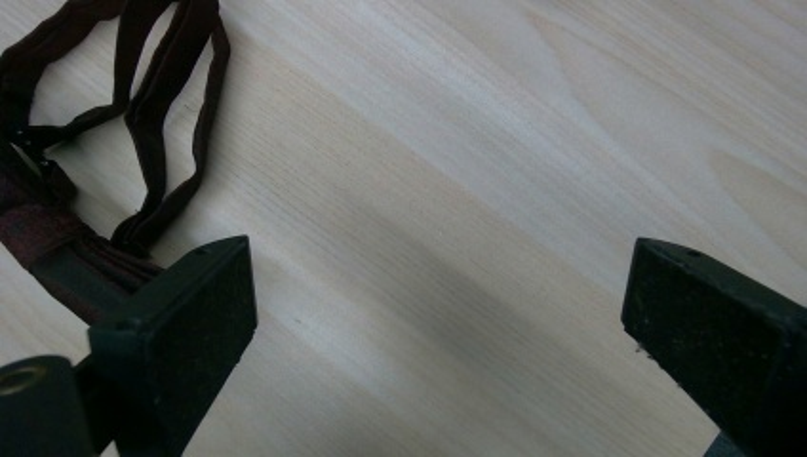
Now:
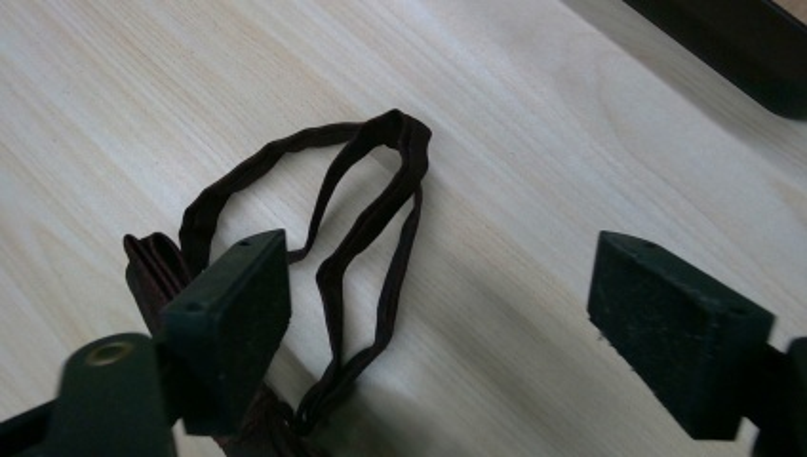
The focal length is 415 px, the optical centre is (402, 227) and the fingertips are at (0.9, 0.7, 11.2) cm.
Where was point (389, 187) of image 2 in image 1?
[171, 27]
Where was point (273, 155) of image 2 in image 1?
[79, 17]
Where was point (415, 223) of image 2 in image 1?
[220, 71]
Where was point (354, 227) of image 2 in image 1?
[149, 71]
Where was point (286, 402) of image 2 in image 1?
[98, 232]
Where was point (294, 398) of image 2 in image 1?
[106, 229]
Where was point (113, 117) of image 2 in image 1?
out of view
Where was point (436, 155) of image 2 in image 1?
[237, 9]
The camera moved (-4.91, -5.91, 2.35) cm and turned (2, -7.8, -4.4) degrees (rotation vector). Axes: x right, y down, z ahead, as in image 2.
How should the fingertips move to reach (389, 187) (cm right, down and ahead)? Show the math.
In image 1: (171, 27)
Lens distortion: small
Without the rotation = (171, 27) rotated by (-2, 7.8, 4.4) degrees = (257, 42)
Parallax in y = 42 - 187 = -145 px
Pixels from centre = 42 - 227 = -185 px
Depth = (focal length * move down - pixels from centre * move ahead) / parallax = (415 * (-5.91) - (-185) * 2.35) / (-145) = (-2452.65 - (-434.75)) / (-145) = -2017.9 / (-145) = 13.9 cm
Right of the camera = (x - centre x) * depth / focal length = (389 - 402) * 13.9 / 415 = -0.4 cm
Down from the camera = (y - centre y) * depth / focal length = (187 - 227) * 13.9 / 415 = -1.3 cm
From the fingertips = (right, down, depth) - fingertips = (-0.4, -1.3, 13.9) - (0.9, 0.7, 11.2) = (-1.3, -2.0, 2.7) cm
Between the fingers? no
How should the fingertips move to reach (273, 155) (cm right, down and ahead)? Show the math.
In image 1: (79, 17)
Lens distortion: small
Without the rotation = (79, 17) rotated by (-2, 7.8, 4.4) degrees = (180, 32)
Parallax in y = 32 - 155 = -123 px
Pixels from centre = 32 - 227 = -195 px
Depth = (focal length * move down - pixels from centre * move ahead) / parallax = (415 * (-5.91) - (-195) * 2.35) / (-123) = (-2452.65 - (-458.25)) / (-123) = -1994.4 / (-123) = 16.2 cm
Right of the camera = (x - centre x) * depth / focal length = (273 - 402) * 16.2 / 415 = -5.0 cm
Down from the camera = (y - centre y) * depth / focal length = (155 - 227) * 16.2 / 415 = -2.8 cm
From the fingertips = (right, down, depth) - fingertips = (-5.0, -2.8, 16.2) - (0.9, 0.7, 11.2) = (-5.9, -3.5, 5.0) cm
Between the fingers? no
